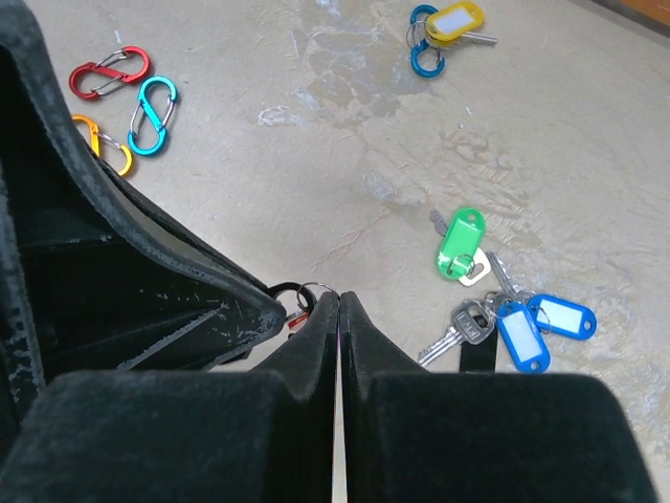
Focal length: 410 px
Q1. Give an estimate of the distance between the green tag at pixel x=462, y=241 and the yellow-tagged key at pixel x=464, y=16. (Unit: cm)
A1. It's about 15.3 cm.

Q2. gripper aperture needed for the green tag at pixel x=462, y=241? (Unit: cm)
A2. My estimate is 2.1 cm.

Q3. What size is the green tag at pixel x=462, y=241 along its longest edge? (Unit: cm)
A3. Roughly 4.9 cm at its longest.

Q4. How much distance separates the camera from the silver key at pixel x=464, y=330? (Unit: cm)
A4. Roughly 25.6 cm from the viewpoint.

